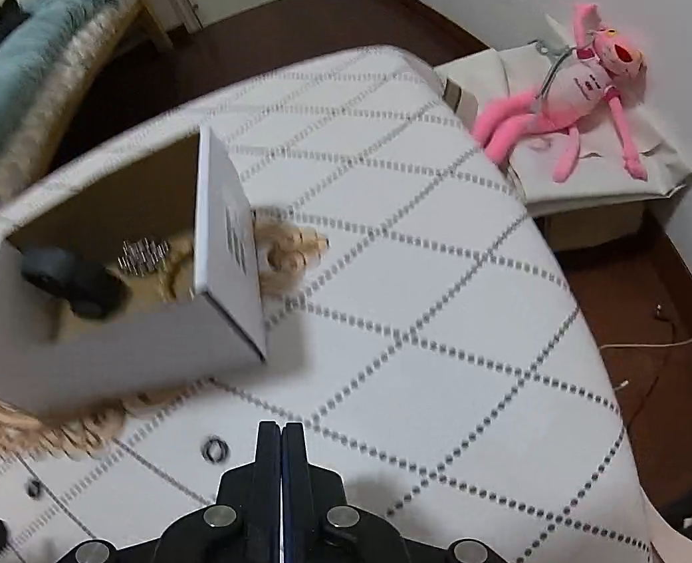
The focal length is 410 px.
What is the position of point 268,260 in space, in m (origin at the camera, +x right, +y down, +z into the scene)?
(-0.046, -0.013, 0.243)

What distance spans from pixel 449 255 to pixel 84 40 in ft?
4.085

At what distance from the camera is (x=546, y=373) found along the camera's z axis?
17.5 cm

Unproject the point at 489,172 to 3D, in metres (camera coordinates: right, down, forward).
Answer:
(0.094, -0.071, 0.249)

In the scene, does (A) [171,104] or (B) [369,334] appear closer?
(B) [369,334]

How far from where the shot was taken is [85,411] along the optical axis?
0.207 m

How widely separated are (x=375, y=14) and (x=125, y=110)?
111.7 centimetres

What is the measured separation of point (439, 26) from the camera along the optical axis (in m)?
1.253

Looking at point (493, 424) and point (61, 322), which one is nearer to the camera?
point (493, 424)

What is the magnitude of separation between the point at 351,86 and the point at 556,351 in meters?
0.271

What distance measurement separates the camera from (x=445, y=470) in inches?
6.36

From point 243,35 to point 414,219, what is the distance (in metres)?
1.809

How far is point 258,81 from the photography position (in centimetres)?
37.4

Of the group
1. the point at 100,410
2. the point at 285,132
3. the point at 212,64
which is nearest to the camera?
the point at 100,410

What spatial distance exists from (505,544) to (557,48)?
83.2cm

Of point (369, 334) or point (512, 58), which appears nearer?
point (369, 334)

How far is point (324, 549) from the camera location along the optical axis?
0.067 m

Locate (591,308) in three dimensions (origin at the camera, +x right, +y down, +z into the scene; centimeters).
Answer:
(43.9, 3.4, 63.4)

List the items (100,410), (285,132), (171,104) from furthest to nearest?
(171,104), (285,132), (100,410)

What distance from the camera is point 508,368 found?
0.594 feet

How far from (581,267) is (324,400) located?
0.673m

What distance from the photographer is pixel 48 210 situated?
0.220 meters

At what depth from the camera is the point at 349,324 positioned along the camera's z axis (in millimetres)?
210
